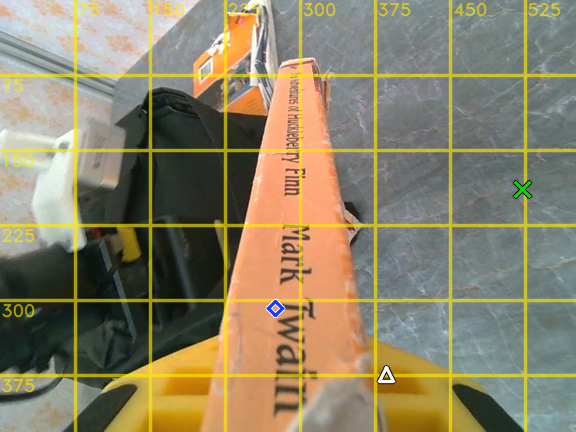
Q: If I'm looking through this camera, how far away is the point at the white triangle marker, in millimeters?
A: 66 millimetres
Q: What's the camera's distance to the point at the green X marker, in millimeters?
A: 228 millimetres
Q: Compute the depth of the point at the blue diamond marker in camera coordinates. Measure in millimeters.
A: 55 millimetres
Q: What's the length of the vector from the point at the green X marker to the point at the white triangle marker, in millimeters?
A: 214 millimetres
